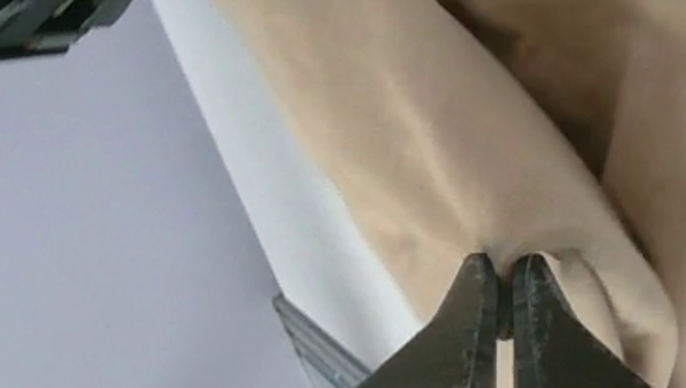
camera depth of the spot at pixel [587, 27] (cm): 20.4
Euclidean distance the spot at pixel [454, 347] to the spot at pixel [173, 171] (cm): 74.6
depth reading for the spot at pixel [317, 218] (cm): 57.3
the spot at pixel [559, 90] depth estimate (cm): 22.6
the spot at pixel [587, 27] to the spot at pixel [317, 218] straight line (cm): 38.2
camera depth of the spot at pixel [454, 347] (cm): 9.4
